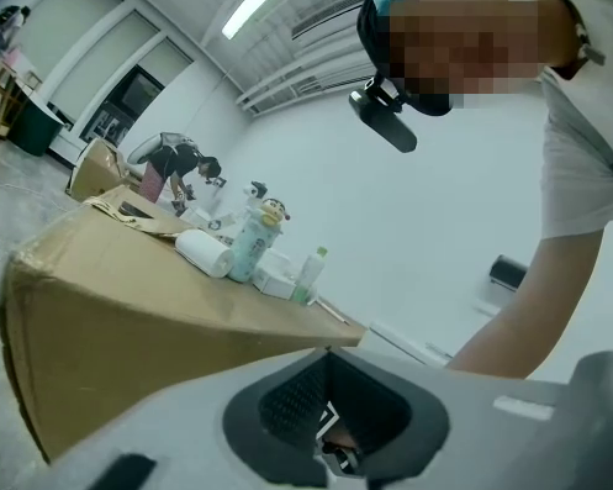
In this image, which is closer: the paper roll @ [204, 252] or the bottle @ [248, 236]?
The paper roll
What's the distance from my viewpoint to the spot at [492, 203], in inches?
21.1 inches
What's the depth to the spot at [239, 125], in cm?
311.7 centimeters
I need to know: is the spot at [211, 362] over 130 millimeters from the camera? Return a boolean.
True
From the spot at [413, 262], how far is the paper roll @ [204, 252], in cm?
69.4 centimeters
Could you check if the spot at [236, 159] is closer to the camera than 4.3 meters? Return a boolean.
True
